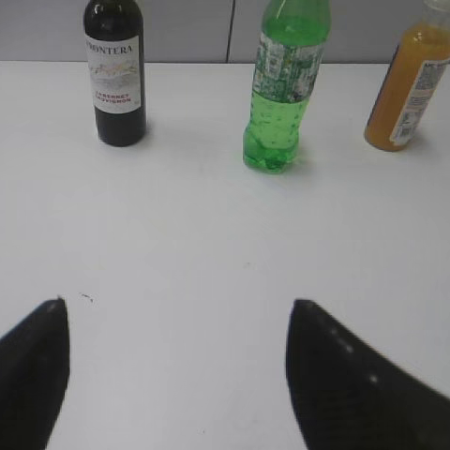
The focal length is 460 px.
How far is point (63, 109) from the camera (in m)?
0.597
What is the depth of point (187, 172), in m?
0.518
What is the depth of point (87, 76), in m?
0.655
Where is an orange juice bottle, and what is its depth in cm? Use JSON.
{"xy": [426, 49], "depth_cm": 44.8}
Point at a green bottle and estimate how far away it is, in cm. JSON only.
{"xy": [294, 27], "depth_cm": 39.9}
